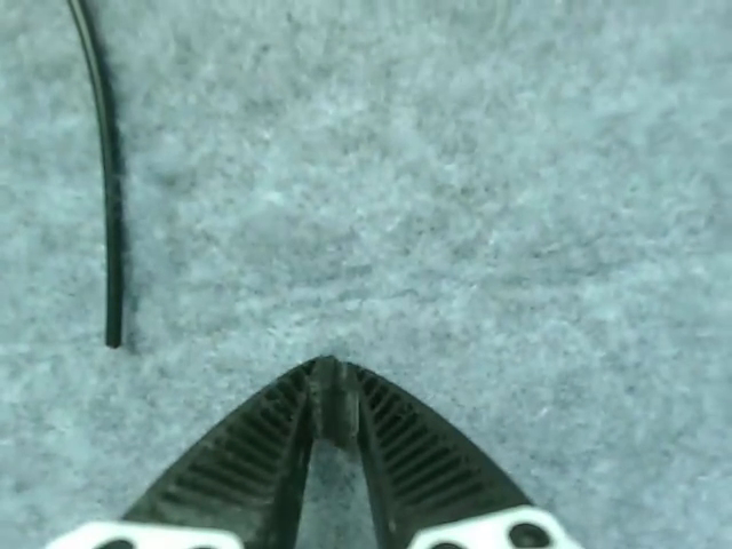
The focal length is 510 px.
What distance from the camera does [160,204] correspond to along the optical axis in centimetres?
11.5

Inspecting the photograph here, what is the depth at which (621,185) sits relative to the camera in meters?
0.111

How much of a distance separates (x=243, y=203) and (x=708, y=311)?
10.5 cm

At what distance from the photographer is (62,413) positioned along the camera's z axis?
121 millimetres

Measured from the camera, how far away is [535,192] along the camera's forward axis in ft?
0.366

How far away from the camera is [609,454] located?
0.116 m

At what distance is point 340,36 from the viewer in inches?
4.33

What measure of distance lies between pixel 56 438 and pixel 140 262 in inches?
1.85

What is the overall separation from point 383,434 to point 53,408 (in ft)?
0.264

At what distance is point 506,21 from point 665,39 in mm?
33

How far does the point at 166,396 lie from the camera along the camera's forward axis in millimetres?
119

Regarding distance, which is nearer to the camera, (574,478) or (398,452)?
(398,452)

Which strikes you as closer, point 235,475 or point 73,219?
point 235,475

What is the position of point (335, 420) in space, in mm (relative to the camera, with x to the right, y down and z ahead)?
(-9, 32, 114)

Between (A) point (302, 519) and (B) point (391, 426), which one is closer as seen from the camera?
(B) point (391, 426)

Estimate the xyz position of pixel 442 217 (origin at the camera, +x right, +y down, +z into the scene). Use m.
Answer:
(0.014, -0.013, 0.113)

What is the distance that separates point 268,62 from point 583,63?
2.63 inches

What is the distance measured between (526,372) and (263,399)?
0.057 m

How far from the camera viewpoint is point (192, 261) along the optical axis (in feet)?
0.380

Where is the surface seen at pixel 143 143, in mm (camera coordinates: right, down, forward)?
(-52, -29, 114)

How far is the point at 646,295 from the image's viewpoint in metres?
0.113
